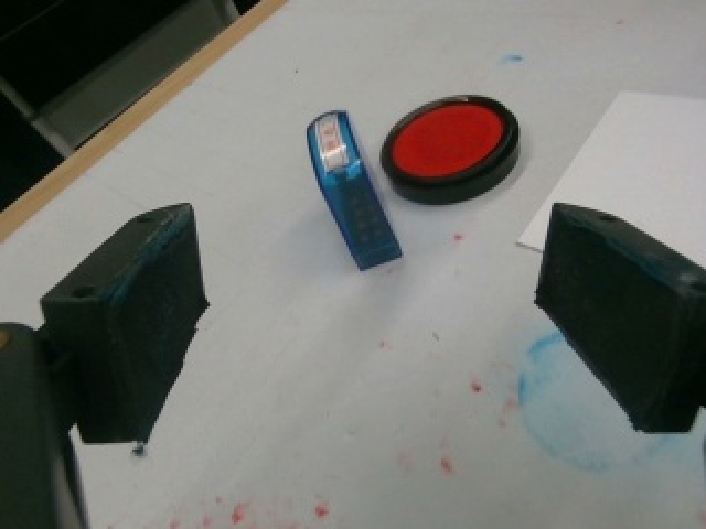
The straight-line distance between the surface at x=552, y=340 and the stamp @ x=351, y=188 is 94 mm.
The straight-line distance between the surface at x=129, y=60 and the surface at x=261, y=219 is 1545 mm.
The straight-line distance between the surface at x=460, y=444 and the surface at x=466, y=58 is 240 mm.
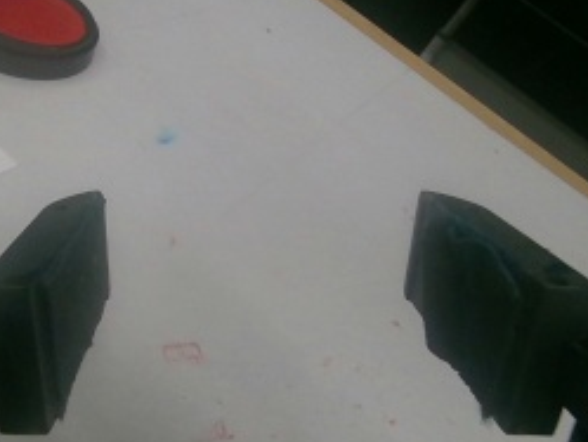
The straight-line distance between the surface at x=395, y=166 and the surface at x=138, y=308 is 195 mm.
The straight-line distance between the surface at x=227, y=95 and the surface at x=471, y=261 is 217 mm.
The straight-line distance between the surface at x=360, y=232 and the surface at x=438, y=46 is 1517 mm.
